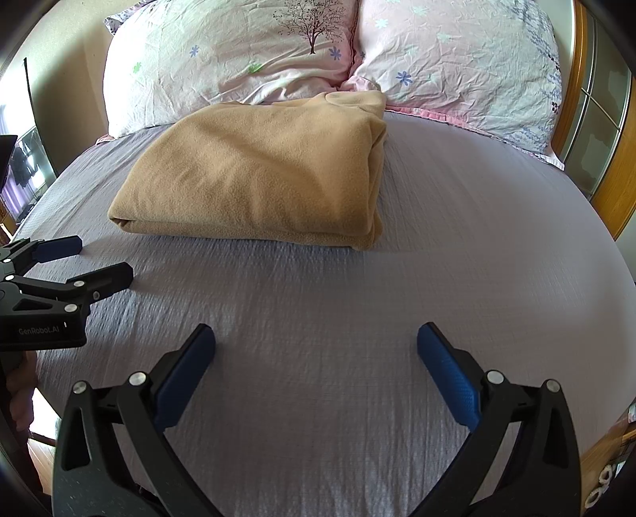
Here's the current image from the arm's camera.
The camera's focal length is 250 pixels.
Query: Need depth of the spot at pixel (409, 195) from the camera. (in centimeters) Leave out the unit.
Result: 18.9
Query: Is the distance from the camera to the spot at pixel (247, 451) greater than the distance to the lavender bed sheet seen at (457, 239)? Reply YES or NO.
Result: NO
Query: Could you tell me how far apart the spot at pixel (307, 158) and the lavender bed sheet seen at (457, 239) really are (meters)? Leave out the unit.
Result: 0.123
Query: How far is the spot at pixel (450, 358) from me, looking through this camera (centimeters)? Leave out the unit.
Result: 7.8
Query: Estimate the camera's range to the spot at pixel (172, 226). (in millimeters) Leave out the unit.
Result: 141
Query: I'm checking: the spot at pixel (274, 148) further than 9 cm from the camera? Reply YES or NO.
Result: YES
